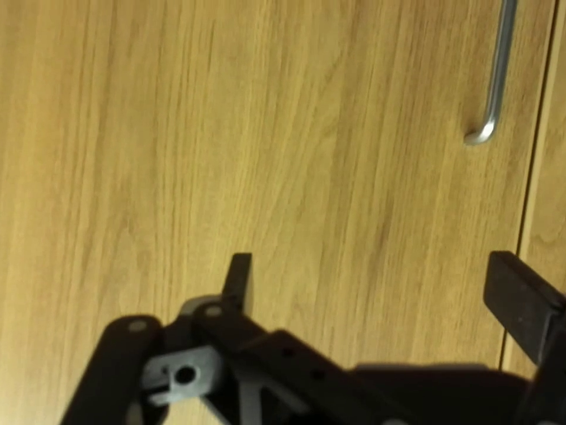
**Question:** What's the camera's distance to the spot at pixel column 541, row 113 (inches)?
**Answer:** 10.4

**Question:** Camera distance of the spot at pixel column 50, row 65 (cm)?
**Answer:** 26.3

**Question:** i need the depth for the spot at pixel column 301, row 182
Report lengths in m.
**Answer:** 0.269

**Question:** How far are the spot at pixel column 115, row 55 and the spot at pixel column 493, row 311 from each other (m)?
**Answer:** 0.245

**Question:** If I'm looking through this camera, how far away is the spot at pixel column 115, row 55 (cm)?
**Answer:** 26.3

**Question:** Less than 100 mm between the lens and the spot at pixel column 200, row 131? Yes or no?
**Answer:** No

